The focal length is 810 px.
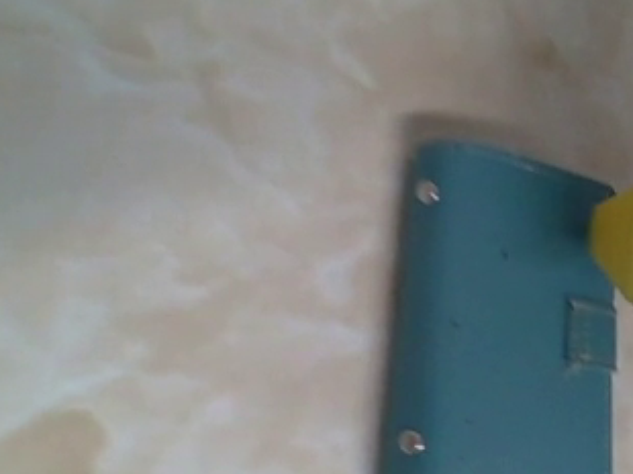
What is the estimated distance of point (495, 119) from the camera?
27.4cm

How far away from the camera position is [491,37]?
0.913 ft

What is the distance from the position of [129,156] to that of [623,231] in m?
0.136

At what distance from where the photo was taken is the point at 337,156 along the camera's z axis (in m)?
0.240

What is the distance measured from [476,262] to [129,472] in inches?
4.38

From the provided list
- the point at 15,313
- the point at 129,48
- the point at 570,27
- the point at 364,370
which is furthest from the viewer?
the point at 570,27

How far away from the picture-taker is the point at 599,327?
251 mm

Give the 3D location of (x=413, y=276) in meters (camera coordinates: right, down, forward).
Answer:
(0.029, 0.012, 0.237)

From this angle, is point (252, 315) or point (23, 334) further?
point (252, 315)

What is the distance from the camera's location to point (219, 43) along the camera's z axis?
225 millimetres

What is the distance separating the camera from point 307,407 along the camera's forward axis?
0.223 meters

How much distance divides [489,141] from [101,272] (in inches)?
5.41

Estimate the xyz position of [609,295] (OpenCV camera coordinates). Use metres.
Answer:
(0.096, 0.019, 0.255)

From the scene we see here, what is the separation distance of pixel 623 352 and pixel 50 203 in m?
0.209

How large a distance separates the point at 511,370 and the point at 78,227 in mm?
127

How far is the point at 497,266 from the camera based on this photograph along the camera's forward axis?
0.776 ft

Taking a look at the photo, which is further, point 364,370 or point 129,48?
point 364,370

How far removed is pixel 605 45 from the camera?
30.9cm

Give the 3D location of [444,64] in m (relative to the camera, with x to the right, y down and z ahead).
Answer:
(0.043, -0.057, 0.265)

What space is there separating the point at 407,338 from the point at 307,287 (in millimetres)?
33

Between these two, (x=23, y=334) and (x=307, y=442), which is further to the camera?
(x=307, y=442)

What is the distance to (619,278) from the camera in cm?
22.2

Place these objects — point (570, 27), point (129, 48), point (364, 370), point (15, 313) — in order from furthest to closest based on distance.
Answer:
point (570, 27) > point (364, 370) > point (129, 48) > point (15, 313)
